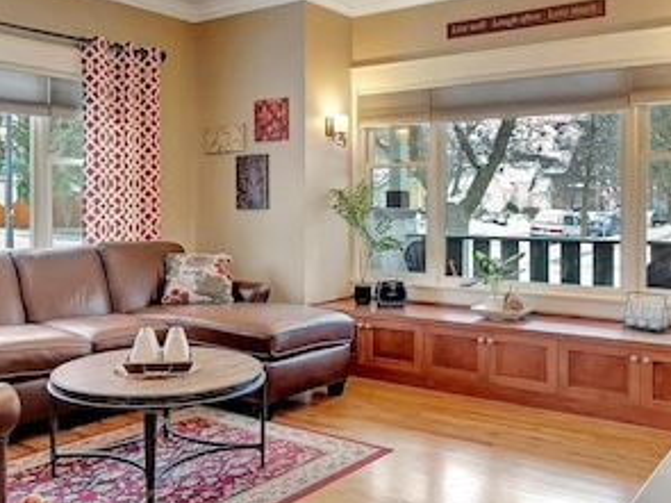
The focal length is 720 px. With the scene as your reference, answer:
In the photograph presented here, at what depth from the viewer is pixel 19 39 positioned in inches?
182

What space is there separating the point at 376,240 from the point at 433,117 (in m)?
1.03

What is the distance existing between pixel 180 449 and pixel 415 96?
3107 millimetres

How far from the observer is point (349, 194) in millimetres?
5500

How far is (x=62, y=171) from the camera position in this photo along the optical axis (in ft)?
16.8

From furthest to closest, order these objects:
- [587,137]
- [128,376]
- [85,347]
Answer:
[587,137]
[85,347]
[128,376]

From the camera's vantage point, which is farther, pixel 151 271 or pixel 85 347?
pixel 151 271

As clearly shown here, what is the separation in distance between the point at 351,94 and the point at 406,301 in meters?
1.70

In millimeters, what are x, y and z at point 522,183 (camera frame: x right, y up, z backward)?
(1348, 503, -5204)

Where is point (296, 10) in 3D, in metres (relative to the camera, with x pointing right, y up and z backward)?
(-0.29, 1.79, -5.21)

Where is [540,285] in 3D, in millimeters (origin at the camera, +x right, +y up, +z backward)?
(1434, -228, -5103)

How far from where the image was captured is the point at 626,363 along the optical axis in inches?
163

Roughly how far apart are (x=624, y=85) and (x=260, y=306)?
2.77 meters

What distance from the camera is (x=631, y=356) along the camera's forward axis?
4.11m

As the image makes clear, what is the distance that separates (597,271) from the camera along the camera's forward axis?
4904 millimetres

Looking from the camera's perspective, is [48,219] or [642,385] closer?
[642,385]

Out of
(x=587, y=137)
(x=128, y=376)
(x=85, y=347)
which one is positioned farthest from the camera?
(x=587, y=137)

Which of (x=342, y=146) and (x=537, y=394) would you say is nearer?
(x=537, y=394)

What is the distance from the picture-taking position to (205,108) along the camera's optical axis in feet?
19.1

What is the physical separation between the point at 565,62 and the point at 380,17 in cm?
153

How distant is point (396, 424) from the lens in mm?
4155

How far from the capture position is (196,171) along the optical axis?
5935 millimetres

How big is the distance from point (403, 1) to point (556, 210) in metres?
1.93
